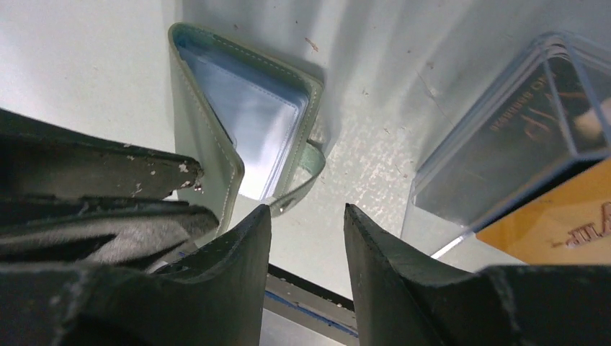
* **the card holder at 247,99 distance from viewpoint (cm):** 15.3
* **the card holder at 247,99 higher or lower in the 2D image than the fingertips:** higher
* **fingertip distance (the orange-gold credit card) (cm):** 10.8
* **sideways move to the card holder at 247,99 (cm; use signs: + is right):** -2.9
